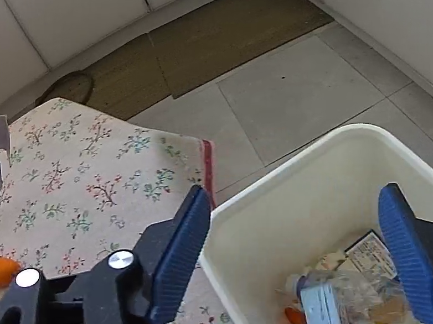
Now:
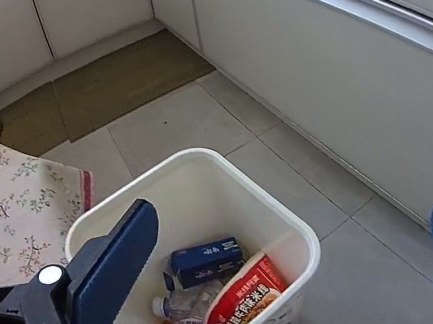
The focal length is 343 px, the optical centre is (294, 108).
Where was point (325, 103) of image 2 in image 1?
out of view
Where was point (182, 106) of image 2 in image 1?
[301, 60]
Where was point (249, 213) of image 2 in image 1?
[415, 200]
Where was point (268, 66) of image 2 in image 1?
[409, 23]
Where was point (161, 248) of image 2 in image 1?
[299, 232]
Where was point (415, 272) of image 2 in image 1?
out of view
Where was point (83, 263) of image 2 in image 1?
on the gripper
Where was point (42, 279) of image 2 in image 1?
on the gripper
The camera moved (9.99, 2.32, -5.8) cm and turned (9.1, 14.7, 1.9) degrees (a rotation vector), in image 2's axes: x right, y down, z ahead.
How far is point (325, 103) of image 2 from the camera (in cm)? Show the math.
Match in image 1: out of view, so can't triangulate
Depth by eye ≈ 58.5 cm
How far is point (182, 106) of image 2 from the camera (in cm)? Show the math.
Match in image 1: (301, 60)
Lens distortion: too large to triangulate
Depth by eye ≈ 89.1 cm
